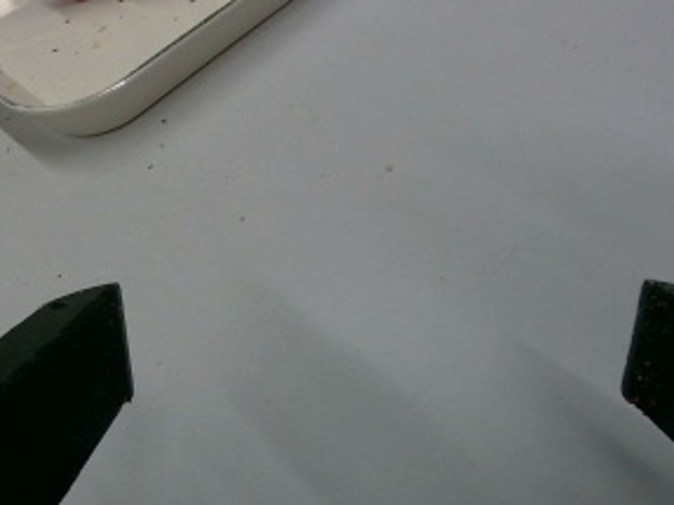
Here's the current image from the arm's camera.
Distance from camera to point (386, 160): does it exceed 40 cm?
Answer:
Nope.
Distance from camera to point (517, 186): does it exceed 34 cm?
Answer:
Nope.
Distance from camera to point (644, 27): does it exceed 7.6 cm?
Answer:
Yep.
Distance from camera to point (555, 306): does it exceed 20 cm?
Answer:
Nope.
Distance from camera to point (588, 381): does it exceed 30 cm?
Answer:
Nope.
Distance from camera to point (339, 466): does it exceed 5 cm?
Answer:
Yep.
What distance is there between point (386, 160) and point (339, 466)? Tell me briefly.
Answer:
roughly 8.8 cm
